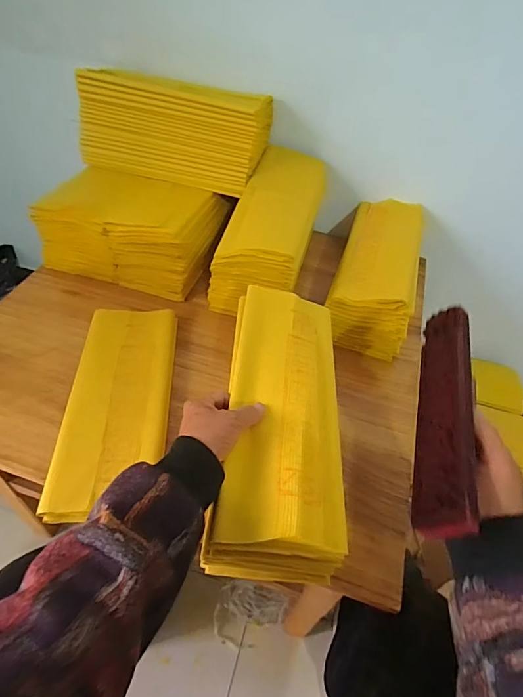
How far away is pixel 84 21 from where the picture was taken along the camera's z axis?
1.183 m

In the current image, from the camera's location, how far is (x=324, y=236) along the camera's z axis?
0.892 metres

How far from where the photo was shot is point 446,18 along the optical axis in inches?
41.94

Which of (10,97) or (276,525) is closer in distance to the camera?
(276,525)

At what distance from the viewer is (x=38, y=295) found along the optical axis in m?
0.686

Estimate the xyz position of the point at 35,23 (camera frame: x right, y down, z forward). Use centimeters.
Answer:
(-60.1, -86.7, 111.8)

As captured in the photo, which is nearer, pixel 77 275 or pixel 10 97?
pixel 77 275

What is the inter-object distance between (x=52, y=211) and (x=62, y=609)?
571mm

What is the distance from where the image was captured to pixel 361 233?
744 mm

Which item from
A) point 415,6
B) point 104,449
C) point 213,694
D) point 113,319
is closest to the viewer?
point 104,449

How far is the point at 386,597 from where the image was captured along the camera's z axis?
1.453 ft

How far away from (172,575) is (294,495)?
11.9cm

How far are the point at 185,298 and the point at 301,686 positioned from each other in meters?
0.712

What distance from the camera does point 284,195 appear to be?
676 millimetres

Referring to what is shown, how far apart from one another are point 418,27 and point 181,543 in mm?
1362

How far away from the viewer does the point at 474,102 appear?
3.716 feet

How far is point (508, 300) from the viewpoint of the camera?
124.8cm

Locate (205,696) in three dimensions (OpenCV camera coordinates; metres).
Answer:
(-0.096, 0.600, 0.723)

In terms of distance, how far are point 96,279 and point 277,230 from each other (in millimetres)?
348

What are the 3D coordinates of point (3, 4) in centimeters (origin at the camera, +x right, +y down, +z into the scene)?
(-65.2, -86.9, 106.1)

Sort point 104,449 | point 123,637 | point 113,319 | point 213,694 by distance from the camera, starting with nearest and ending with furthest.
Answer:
point 123,637 → point 104,449 → point 113,319 → point 213,694

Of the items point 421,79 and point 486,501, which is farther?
point 421,79

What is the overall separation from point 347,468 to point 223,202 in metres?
0.513
